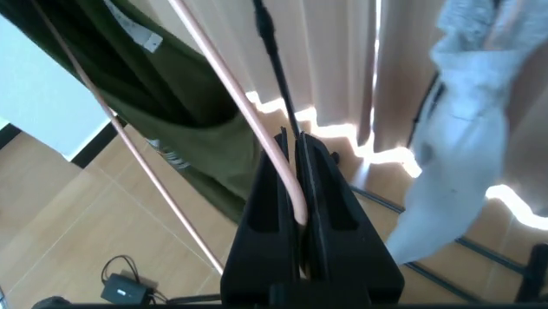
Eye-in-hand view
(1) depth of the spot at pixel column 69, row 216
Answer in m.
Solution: 1.621 m
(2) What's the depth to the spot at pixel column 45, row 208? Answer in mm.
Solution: 1702 mm
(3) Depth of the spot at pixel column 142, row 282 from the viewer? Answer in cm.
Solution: 130.6 cm
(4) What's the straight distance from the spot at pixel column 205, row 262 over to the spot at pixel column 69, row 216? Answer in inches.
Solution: 37.6 in
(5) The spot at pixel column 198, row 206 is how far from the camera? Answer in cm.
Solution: 140.8 cm
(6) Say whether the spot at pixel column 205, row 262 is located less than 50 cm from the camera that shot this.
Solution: nope
